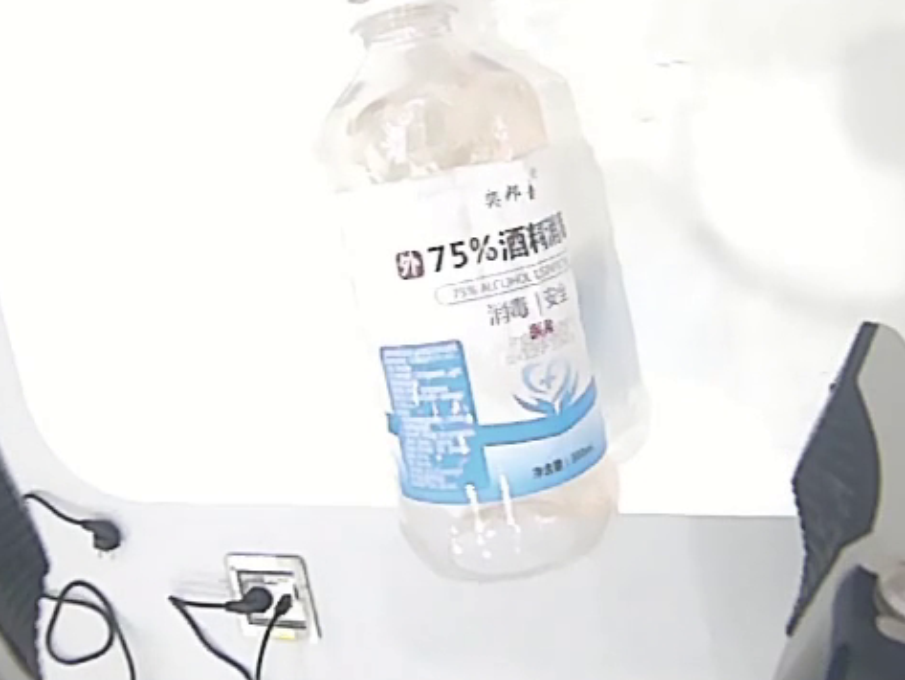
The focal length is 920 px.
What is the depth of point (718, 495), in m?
0.29
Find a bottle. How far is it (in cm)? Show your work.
Pixel: (437, 150)
Opposite edges: (353, 280), (568, 234)
Size in the image = sqrt((568 - 353)^2 + (280 - 234)^2) = 220 px
Actual size: about 6.0 cm
Depth = focal length * actual size / size in the image = 920 * 6.0 / 220 = 25.1 cm
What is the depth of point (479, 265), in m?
0.24
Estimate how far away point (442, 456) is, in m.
0.25
